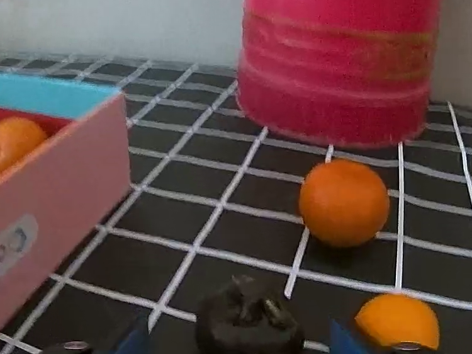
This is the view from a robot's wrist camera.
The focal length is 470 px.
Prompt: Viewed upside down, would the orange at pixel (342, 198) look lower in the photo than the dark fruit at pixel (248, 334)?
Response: yes

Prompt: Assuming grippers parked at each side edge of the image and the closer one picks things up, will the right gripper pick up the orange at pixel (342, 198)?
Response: yes

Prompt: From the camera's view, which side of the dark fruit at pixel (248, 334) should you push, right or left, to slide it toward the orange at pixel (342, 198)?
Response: left

